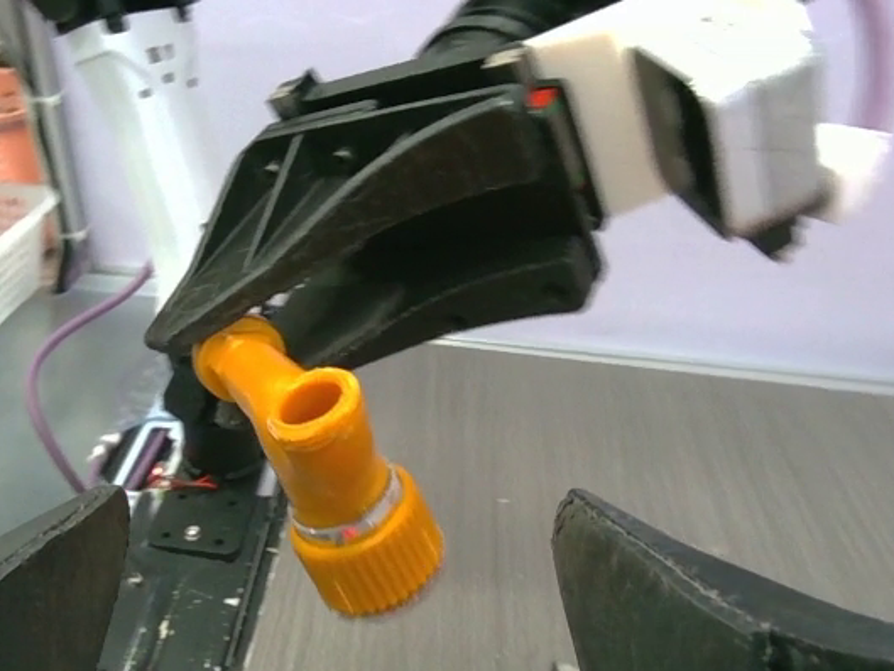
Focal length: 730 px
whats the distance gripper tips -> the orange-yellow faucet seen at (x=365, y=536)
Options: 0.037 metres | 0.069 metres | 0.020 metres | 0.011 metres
0.037 metres
